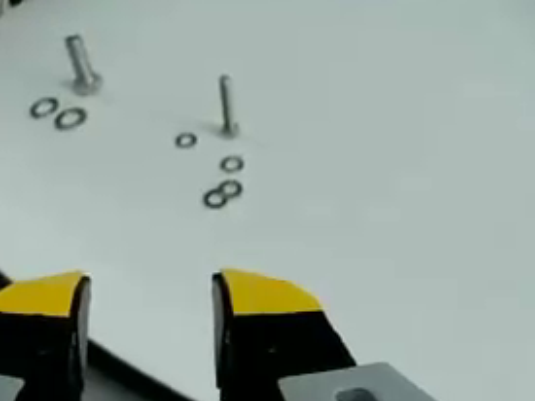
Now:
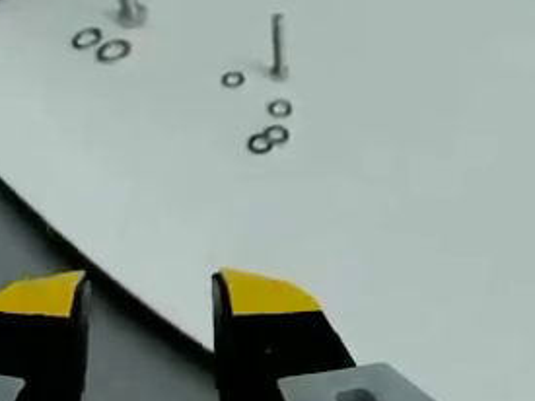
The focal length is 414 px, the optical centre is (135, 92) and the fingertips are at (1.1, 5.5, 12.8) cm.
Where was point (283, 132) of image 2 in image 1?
[236, 186]
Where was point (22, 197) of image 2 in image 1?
out of view
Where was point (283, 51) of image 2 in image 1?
[232, 110]
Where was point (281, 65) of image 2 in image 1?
[231, 123]
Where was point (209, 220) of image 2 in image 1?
[169, 277]
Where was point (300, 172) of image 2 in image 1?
[257, 223]
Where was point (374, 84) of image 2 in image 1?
[323, 133]
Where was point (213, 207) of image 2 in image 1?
[173, 262]
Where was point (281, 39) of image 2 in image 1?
[229, 99]
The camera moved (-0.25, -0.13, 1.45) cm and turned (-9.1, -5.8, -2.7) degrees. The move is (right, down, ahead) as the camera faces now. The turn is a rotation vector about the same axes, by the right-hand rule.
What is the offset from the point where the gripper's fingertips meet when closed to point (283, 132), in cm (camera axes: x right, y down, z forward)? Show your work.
Match in image 1: (236, 186)
Lens distortion: small
Without the rotation = (236, 186) rotated by (9.1, 5.8, 2.7) degrees = (276, 126)
Shift in x = 276 - 283 = -7 px, too small to triangulate
Depth by eye ≈ 30.0 cm
Right of the camera ≈ 11.2 cm
Down from the camera ≈ 3.1 cm
From the fingertips = (right, down, depth) - fingertips = (11.2, 3.1, 30.0) - (1.1, 5.5, 12.8) = (10.1, -2.4, 17.2) cm
Between the fingers? no
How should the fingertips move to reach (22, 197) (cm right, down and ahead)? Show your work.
Match in image 1: out of view, so can't triangulate
Depth by eye ≈ 31.7 cm
Right of the camera ≈ -9.1 cm
Down from the camera ≈ 8.5 cm
From the fingertips = (right, down, depth) - fingertips = (-9.1, 8.5, 31.7) - (1.1, 5.5, 12.8) = (-10.2, 3.0, 18.9) cm
Between the fingers? no
